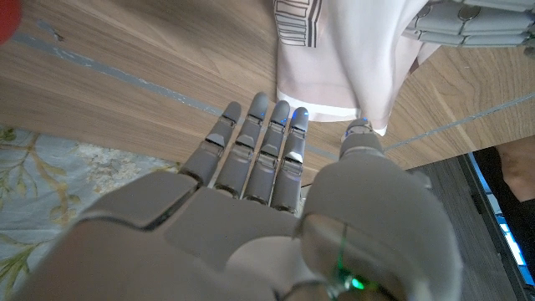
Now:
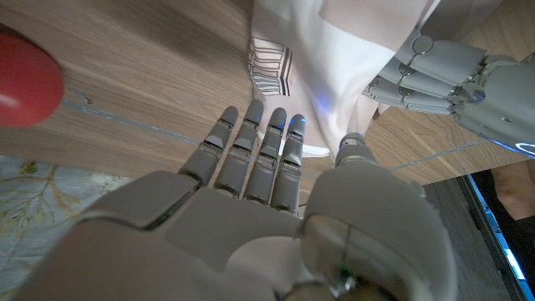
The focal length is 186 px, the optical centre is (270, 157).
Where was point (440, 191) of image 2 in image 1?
[442, 174]
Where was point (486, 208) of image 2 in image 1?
[489, 193]
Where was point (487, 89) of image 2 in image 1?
out of view
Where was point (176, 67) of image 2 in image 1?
out of view
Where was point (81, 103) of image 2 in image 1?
[51, 42]
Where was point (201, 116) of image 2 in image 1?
[197, 65]
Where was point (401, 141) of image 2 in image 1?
[422, 104]
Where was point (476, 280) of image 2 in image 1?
[474, 262]
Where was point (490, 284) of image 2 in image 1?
[488, 266]
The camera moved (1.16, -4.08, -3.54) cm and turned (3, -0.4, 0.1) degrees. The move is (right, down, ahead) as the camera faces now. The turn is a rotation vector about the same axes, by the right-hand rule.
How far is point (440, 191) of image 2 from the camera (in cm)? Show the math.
Match in image 1: (442, 174)
Lens distortion: small
With the camera's turn undone = (442, 174) rotated by (-3, 0.4, -0.1) degrees = (446, 184)
Disparity in y = 184 - 191 = -7 px, too small to triangulate
Depth by eye ≈ 149.7 cm
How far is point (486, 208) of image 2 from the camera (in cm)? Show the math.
Match in image 1: (489, 193)
Lens distortion: small
With the camera's turn undone = (489, 193) rotated by (-3, 0.4, -0.1) degrees = (495, 203)
Disparity in x = 495 - 486 = 9 px, too small to triangulate
Depth by eye ≈ 129.1 cm
